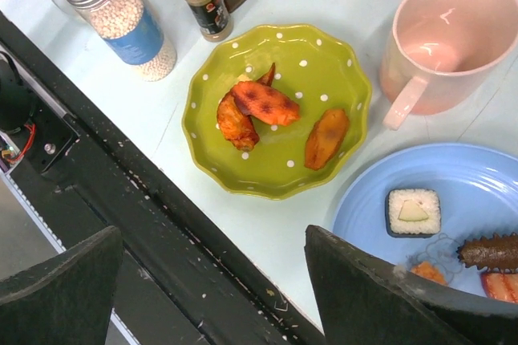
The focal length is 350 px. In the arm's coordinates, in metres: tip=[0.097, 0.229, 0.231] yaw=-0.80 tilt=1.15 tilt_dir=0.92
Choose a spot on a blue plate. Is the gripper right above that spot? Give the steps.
Blue plate: at (493, 190)
Where the gripper would land: (282, 259)
Error right in the image: about 0.188 m
Error up in the image: about 0.056 m
Image right, in the arm's axes = (cos(yaw), sin(yaw)) = (cos(-0.80), sin(-0.80)) = (0.697, -0.717)
Image up, in the arm's axes = (-sin(yaw), cos(yaw)) = (0.717, 0.697)
Move = error right * image right + error up * image up = 0.188 * (0.697, -0.717) + 0.056 * (0.717, 0.697) = (0.171, -0.096) m
Target = tip + move = (0.097, 0.229) + (0.171, -0.096) = (0.268, 0.133) m
Length of the move = sqrt(0.171^2 + (-0.096)^2) = 0.196 m
Lined up (within 0.02 m)? 0.196 >= 0.02, so no
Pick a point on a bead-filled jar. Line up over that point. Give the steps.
Bead-filled jar: at (123, 22)
Where the gripper would land: (282, 259)
Error right in the image: about -0.128 m
Error up in the image: about 0.224 m
Image right, in the arm's axes = (cos(yaw), sin(yaw)) = (cos(-0.80), sin(-0.80)) = (0.697, -0.717)
Image up, in the arm's axes = (-sin(yaw), cos(yaw)) = (0.717, 0.697)
Move = error right * image right + error up * image up = -0.128 * (0.697, -0.717) + 0.224 * (0.717, 0.697) = (0.071, 0.248) m
Target = tip + move = (0.097, 0.229) + (0.071, 0.248) = (0.168, 0.477) m
Length of the move = sqrt(0.071^2 + 0.248^2) = 0.258 m
Lined up to begin with (within 0.02 m)? 0.258 >= 0.02, so no
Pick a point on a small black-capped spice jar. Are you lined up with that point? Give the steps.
Small black-capped spice jar: at (212, 16)
Where the gripper would land: (282, 259)
Error right in the image: about -0.055 m
Error up in the image: about 0.262 m
Image right, in the arm's axes = (cos(yaw), sin(yaw)) = (cos(-0.80), sin(-0.80)) = (0.697, -0.717)
Image up, in the arm's axes = (-sin(yaw), cos(yaw)) = (0.717, 0.697)
Move = error right * image right + error up * image up = -0.055 * (0.697, -0.717) + 0.262 * (0.717, 0.697) = (0.150, 0.222) m
Target = tip + move = (0.097, 0.229) + (0.150, 0.222) = (0.247, 0.451) m
Length of the move = sqrt(0.150^2 + 0.222^2) = 0.268 m
Lined up (within 0.02 m)? 0.268 >= 0.02, so no
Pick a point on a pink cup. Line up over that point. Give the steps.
Pink cup: at (453, 38)
Where the gripper would land: (282, 259)
Error right in the image: about 0.172 m
Error up in the image: about 0.197 m
Image right, in the arm's axes = (cos(yaw), sin(yaw)) = (cos(-0.80), sin(-0.80)) = (0.697, -0.717)
Image up, in the arm's axes = (-sin(yaw), cos(yaw)) = (0.717, 0.697)
Move = error right * image right + error up * image up = 0.172 * (0.697, -0.717) + 0.197 * (0.717, 0.697) = (0.261, 0.014) m
Target = tip + move = (0.097, 0.229) + (0.261, 0.014) = (0.358, 0.243) m
Length of the move = sqrt(0.261^2 + 0.014^2) = 0.261 m
Lined up to begin with (within 0.02 m)? 0.261 >= 0.02, so no
